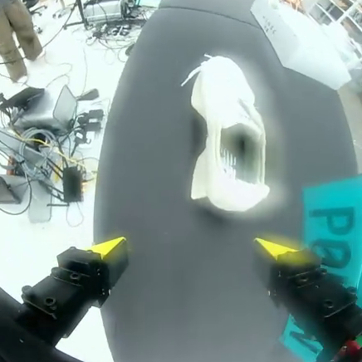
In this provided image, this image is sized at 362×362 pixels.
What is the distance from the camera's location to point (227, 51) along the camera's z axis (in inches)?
13.36

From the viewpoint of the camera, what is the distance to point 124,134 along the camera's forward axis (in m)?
0.281

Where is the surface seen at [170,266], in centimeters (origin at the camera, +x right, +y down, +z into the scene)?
(-1.8, 13.6, 25.7)

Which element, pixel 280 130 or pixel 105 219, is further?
pixel 280 130

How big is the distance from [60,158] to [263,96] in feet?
3.407

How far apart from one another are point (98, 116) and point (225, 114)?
937 millimetres

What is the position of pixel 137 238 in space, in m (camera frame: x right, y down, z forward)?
(-0.069, 0.090, 0.259)

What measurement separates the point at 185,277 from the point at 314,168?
357mm

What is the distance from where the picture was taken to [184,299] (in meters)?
0.249

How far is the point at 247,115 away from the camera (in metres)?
0.198

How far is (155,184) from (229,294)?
234 millimetres

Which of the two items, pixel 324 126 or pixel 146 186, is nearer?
pixel 146 186

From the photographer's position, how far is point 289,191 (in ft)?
0.982

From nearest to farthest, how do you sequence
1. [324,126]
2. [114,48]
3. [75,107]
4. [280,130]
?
1. [280,130]
2. [324,126]
3. [75,107]
4. [114,48]

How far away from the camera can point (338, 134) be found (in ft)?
1.150

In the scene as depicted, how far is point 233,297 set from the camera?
0.839 feet

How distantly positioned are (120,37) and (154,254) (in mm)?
1794

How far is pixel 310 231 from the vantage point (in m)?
0.268

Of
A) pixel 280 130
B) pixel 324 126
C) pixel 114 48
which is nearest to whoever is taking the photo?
pixel 280 130

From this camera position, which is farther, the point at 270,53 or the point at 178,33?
the point at 270,53

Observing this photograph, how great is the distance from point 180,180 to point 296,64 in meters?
0.477

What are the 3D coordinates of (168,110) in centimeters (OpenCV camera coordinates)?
(-2.4, -12.7, 29.6)

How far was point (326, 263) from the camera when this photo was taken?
20.7 centimetres
